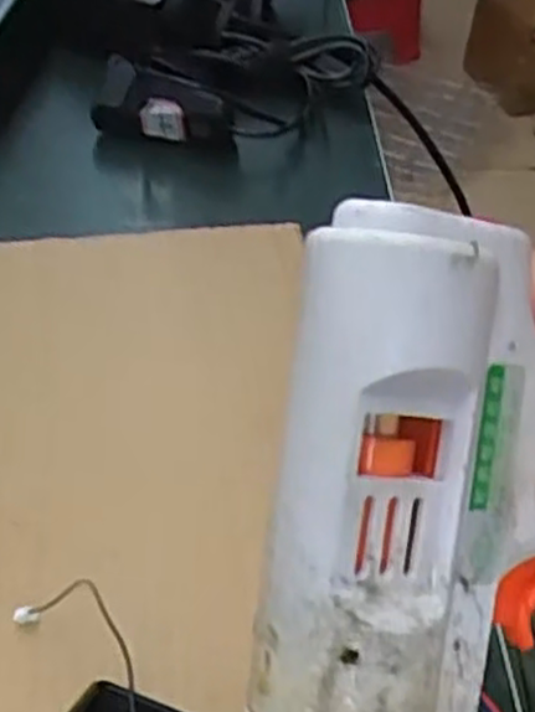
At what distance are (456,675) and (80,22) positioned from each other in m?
0.497

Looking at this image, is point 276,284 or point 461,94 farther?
point 461,94

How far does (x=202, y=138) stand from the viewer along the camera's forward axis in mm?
536

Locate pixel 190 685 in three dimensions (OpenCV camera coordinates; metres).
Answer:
(-0.026, 0.111, 0.302)

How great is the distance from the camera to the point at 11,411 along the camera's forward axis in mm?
391

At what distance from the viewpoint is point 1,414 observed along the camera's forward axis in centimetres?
39.0

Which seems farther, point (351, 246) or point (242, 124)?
point (242, 124)

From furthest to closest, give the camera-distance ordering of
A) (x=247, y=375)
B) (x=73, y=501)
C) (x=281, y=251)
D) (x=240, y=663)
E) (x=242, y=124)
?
(x=242, y=124), (x=281, y=251), (x=247, y=375), (x=73, y=501), (x=240, y=663)

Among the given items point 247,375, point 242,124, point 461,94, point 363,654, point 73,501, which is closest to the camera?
point 363,654

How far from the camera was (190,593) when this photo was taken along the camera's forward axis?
1.089ft

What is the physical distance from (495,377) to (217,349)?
0.254 m

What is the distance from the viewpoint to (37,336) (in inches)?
16.71

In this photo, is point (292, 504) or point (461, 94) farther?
point (461, 94)

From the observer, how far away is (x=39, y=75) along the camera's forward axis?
22.82 inches

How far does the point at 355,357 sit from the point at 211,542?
20.0 cm

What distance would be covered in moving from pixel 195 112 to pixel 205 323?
5.64 inches

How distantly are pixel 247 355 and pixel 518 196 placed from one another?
5.000ft

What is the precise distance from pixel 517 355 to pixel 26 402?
0.851 ft

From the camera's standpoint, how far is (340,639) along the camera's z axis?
0.557 feet

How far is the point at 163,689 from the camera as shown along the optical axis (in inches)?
11.83

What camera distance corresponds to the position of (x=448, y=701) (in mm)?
188

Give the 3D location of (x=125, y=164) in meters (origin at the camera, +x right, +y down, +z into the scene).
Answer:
(-0.081, -0.108, 0.531)

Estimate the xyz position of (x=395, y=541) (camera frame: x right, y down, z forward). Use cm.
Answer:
(2.5, 3.6, 17.6)
